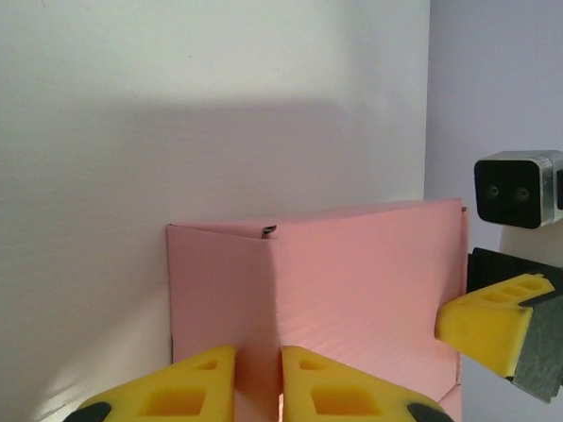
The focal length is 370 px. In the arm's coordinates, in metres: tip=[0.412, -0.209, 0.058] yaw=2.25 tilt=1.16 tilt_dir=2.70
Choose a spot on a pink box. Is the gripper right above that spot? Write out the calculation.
Pink box: at (305, 263)
Spot straight below the gripper: (260, 363)
Gap right in the picture ~ 0.012 m
Gap up in the picture ~ 0.024 m
Picture right, in the arm's axes = (cos(yaw), sin(yaw)) = (cos(2.25), sin(2.25)) = (-0.628, 0.778)
Picture up, in the arm's axes = (-sin(yaw), cos(yaw)) = (-0.778, -0.628)
Move = gap right * picture right + gap up * picture up = 0.012 * (-0.628, 0.778) + 0.024 * (-0.778, -0.628) = (-0.026, -0.006) m
Target = tip + move = (0.412, -0.209) + (-0.026, -0.006) = (0.386, -0.215) m
Distance to move = sqrt((-0.026)**2 + (-0.006)**2) = 0.027 m
Lined up (within 0.02 m)? 0.027 >= 0.02, so no
